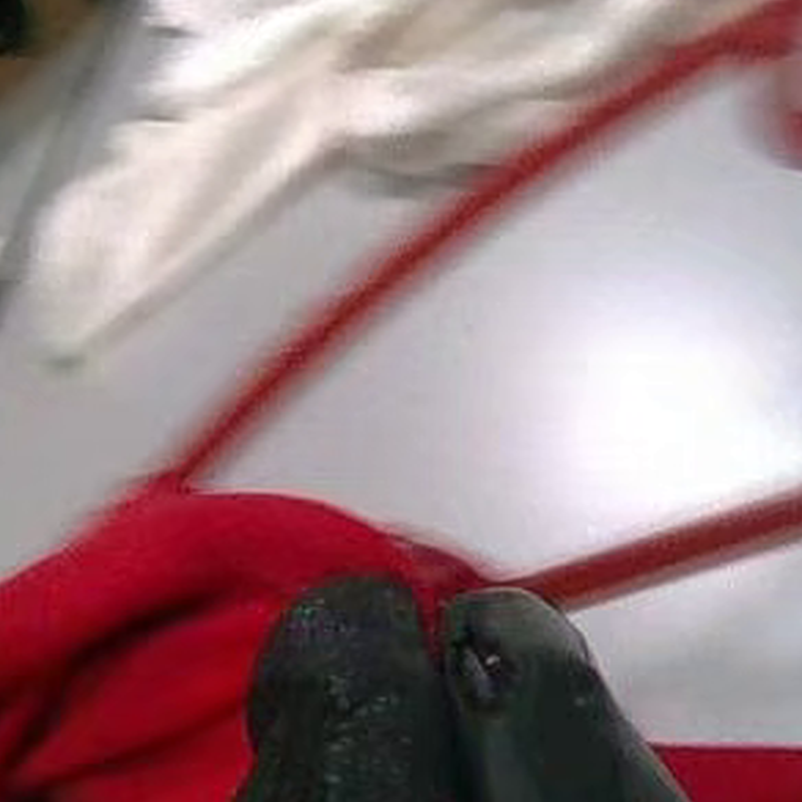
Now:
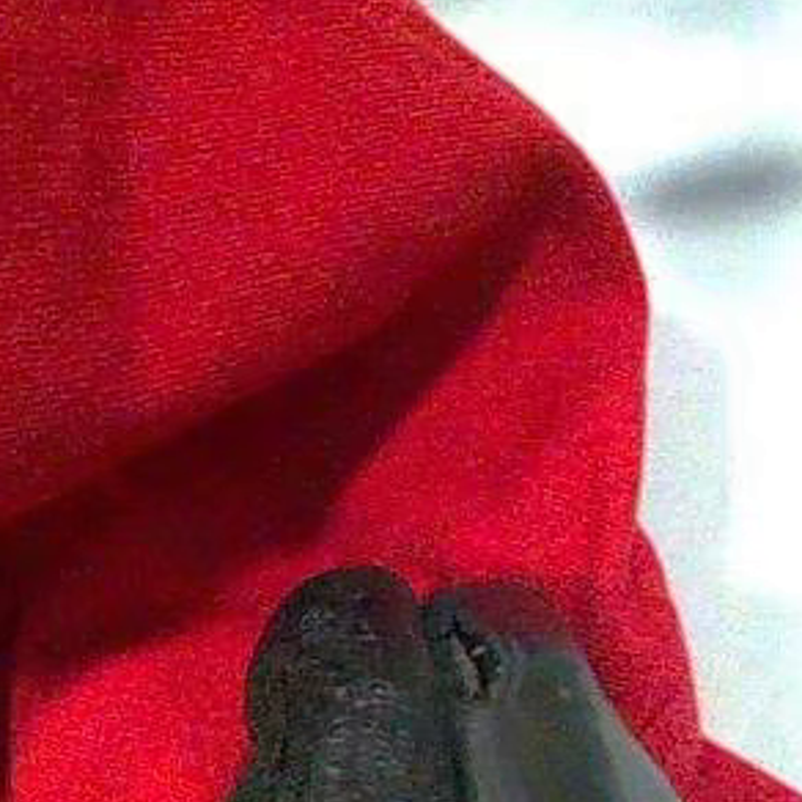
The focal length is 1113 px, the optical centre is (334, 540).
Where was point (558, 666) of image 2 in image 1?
on the gripper
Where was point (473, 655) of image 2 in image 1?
on the gripper
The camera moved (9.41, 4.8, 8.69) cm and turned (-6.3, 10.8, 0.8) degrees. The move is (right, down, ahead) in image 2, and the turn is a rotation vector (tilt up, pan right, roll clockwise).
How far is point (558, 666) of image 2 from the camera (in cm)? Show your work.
Match in image 1: it moves with the camera, so can't triangulate
Depth by eye ≈ 7.3 cm
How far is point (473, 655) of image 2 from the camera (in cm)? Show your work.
Match in image 1: it moves with the camera, so can't triangulate
Depth by eye ≈ 7.5 cm
